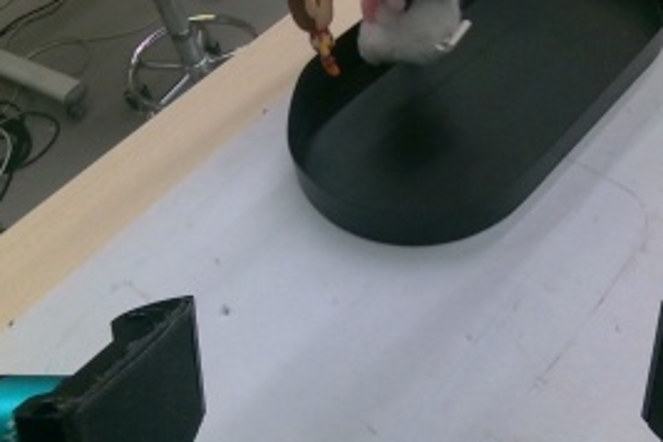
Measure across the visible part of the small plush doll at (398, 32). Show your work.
Real span ≈ 5.9 cm
Opposite edges: (361, 32), (463, 32)
Apparent span = 463 - 361 = 102 px
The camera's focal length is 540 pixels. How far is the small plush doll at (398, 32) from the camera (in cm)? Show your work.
Distance = focal length × real span / apparent span = 540 × 5.9 / 102 = 31.2 cm
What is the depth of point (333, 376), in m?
0.261
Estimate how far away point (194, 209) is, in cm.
32.1
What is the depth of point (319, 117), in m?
0.340
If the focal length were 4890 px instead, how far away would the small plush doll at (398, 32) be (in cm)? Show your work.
Distance = focal length × real span / apparent span = 4890 × 5.9 / 102 = 282.9 cm
